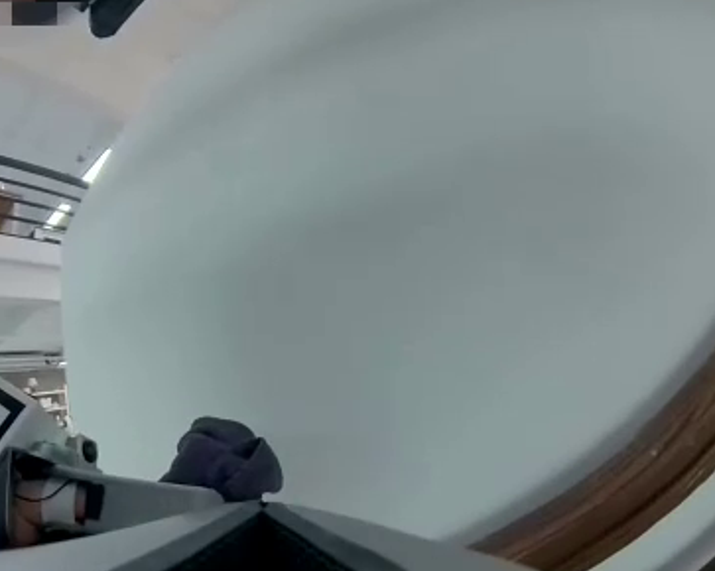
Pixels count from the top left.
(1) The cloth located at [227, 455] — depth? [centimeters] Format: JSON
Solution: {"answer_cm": 14.2}
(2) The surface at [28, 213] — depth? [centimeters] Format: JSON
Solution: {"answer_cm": 249.1}
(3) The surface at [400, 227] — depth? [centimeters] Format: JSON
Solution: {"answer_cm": 35.6}
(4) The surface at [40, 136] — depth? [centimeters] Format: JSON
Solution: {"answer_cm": 268.4}
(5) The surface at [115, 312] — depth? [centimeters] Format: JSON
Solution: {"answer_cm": 51.2}
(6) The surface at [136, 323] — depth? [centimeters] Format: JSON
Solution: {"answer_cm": 47.7}
